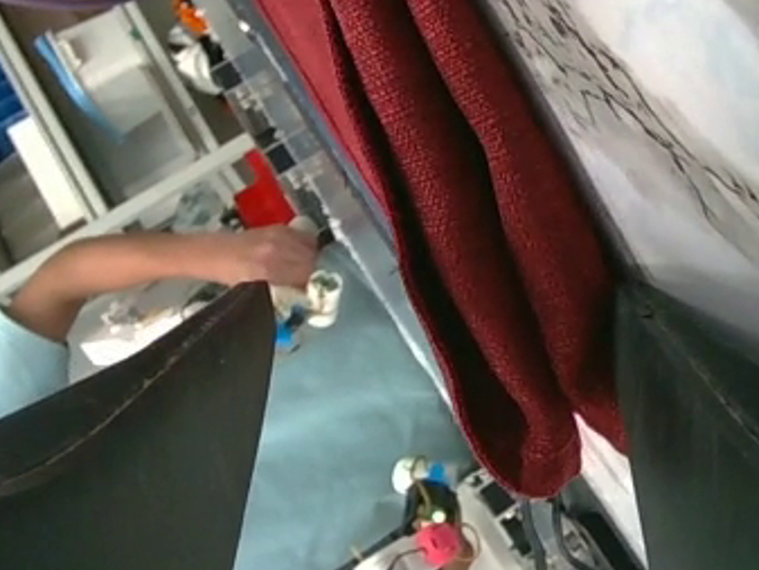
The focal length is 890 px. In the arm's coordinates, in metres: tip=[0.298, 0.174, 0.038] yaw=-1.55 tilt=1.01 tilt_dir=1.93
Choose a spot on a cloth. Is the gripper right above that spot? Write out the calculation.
Cloth: at (462, 170)
Going straight down, the gripper lands at: (456, 291)
Offset right in the image ~ -0.012 m
Offset up in the image ~ 0.015 m
Image right, in the arm's axes = (cos(yaw), sin(yaw)) = (cos(-1.55), sin(-1.55)) = (0.021, -1.000)
Image up, in the arm's axes = (-sin(yaw), cos(yaw)) = (1.000, 0.021)
Move = offset right * image right + offset up * image up = -0.012 * (0.021, -1.000) + 0.015 * (1.000, 0.021) = (0.015, 0.012) m
Target = tip + move = (0.298, 0.174) + (0.015, 0.012) = (0.313, 0.186) m
Length of the move = sqrt(0.015**2 + 0.012**2) = 0.019 m
Lined up (within 0.02 m)? 0.019 < 0.02, so yes
